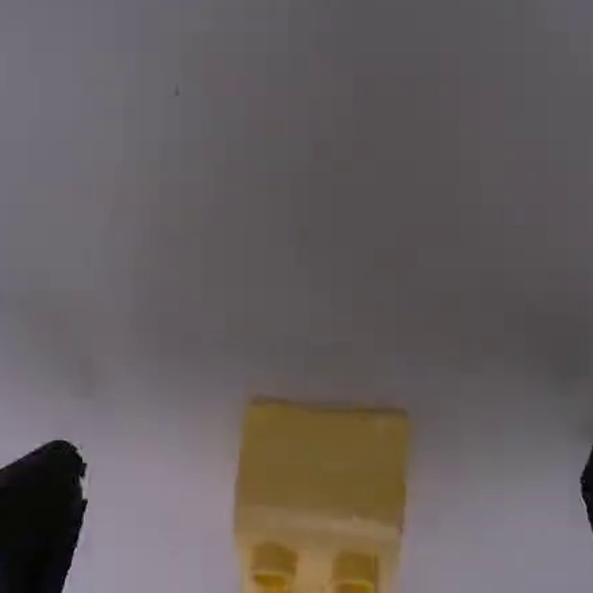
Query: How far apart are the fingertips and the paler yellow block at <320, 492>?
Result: Roughly 0.9 cm.
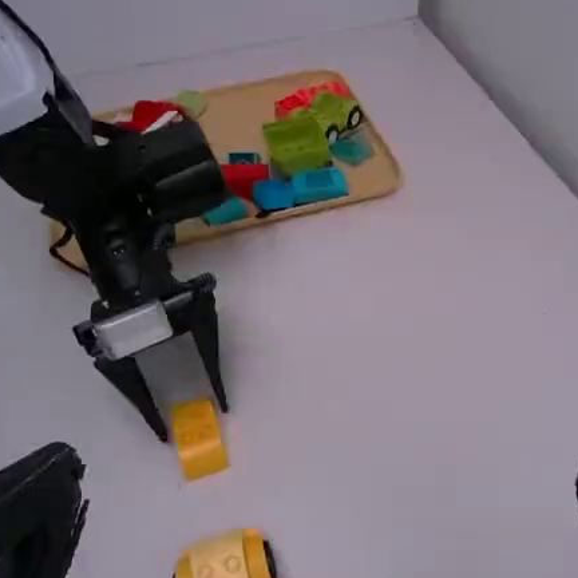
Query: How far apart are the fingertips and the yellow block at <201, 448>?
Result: Roughly 30.8 cm.
